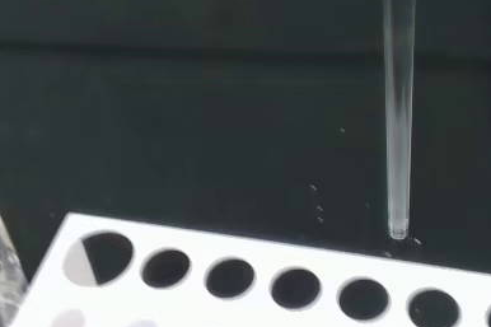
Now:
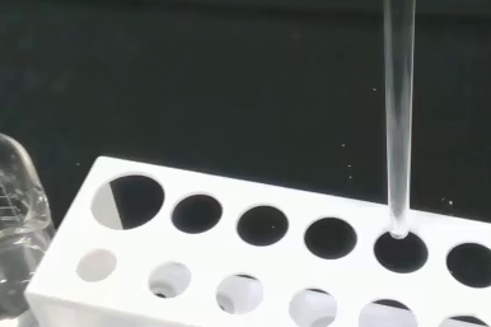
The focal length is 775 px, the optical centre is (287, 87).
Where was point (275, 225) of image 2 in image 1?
[242, 277]
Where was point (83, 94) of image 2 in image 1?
[57, 144]
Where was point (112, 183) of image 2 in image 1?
[84, 241]
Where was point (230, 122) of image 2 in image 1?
[202, 168]
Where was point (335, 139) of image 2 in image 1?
[305, 182]
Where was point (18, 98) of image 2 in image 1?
out of view
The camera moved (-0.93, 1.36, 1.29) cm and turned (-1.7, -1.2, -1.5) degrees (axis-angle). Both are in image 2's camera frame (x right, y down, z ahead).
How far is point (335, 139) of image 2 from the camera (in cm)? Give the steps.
Match in image 1: (305, 182)
Lens distortion: small
With the camera's turn undone = (305, 182) rotated by (1.7, 1.2, 1.5) degrees = (319, 159)
Parallax in y = 159 - 139 = 20 px
Pixels from centre = 159 - 87 = 72 px
Depth = (focal length * move down - pixels from centre * move ahead) / parallax = (775 * 1.36 - 72 * 1.29) / 20 = (1054 - 92.88) / 20 = 961.12 / 20 = 48.1 cm
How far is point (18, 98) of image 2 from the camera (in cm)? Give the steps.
Match in image 1: out of view, so can't triangulate
Depth by eye ≈ 50.3 cm
